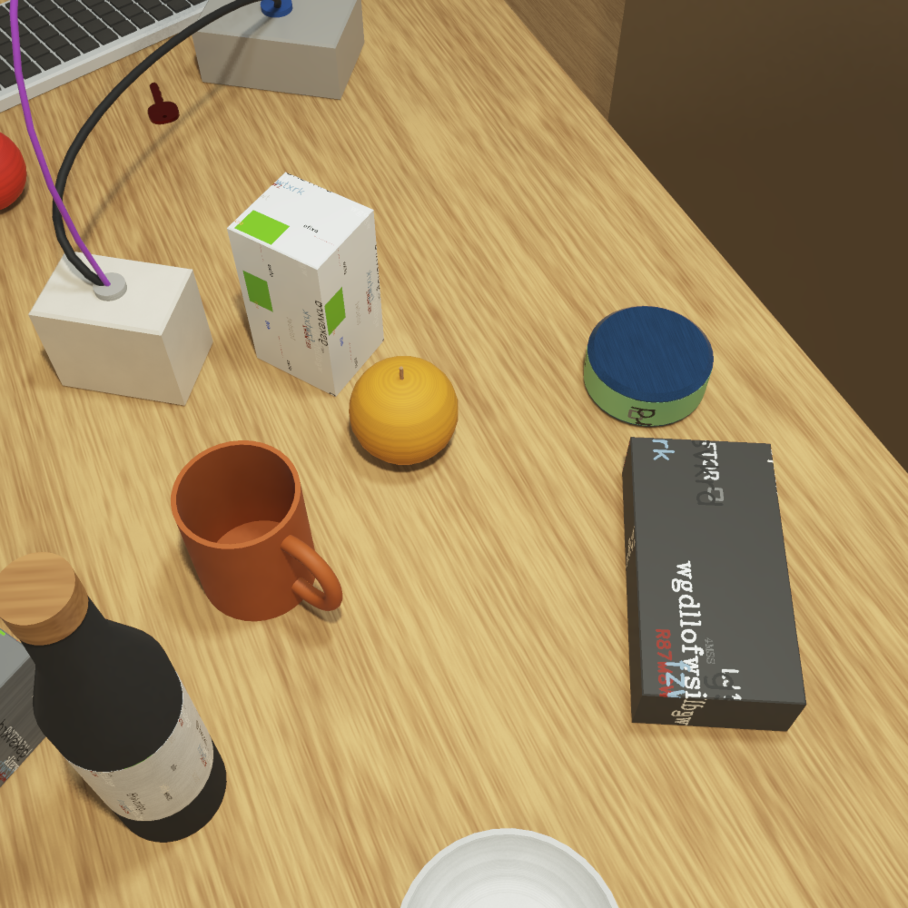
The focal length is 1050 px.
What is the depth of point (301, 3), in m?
0.907
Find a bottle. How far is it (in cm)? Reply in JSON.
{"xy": [113, 704], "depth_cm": 43.4}
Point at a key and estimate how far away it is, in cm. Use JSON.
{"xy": [162, 108], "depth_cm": 90.5}
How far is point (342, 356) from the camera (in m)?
0.710
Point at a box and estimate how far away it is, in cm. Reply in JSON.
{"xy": [310, 281], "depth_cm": 64.1}
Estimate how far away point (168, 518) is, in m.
0.673
